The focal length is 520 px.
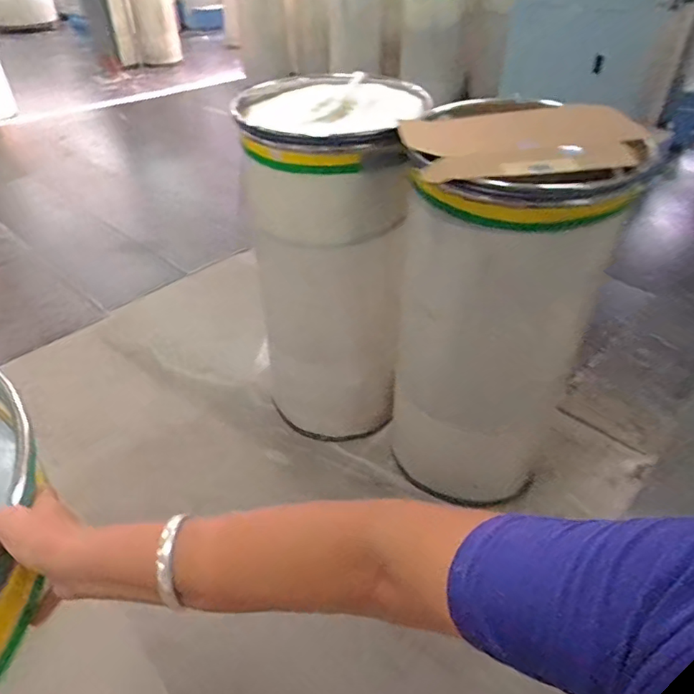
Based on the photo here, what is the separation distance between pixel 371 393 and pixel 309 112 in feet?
3.070

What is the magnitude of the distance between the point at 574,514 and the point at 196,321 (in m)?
1.713

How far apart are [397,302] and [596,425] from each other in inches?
38.95

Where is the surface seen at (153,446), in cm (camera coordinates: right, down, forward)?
(-68.3, 35.1, 184.9)

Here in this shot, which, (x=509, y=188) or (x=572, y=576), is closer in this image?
(x=572, y=576)

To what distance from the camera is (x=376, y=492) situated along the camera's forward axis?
73.33 inches

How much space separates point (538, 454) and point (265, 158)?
3.897ft

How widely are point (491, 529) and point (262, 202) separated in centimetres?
149.5

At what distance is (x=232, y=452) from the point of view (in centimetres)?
186.4

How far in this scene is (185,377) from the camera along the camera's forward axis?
7.408 ft

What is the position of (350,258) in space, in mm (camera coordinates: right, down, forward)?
(10, -272, 1609)

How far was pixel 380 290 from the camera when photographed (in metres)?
1.644

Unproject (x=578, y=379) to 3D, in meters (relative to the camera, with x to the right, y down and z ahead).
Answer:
(0.937, 0.132, 2.121)

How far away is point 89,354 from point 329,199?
1578 millimetres

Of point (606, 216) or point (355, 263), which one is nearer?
point (606, 216)

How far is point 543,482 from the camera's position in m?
1.651

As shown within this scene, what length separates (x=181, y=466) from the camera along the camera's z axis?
6.063ft

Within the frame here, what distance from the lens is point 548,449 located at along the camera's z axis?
1637 mm

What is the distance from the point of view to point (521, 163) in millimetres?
983

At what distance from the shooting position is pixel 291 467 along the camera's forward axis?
189.7cm

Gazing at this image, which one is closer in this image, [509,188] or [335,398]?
[509,188]

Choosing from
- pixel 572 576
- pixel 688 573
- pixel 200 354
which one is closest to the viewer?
pixel 688 573

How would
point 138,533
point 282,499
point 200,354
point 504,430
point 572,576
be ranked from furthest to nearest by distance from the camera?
point 200,354 > point 282,499 > point 504,430 > point 138,533 > point 572,576
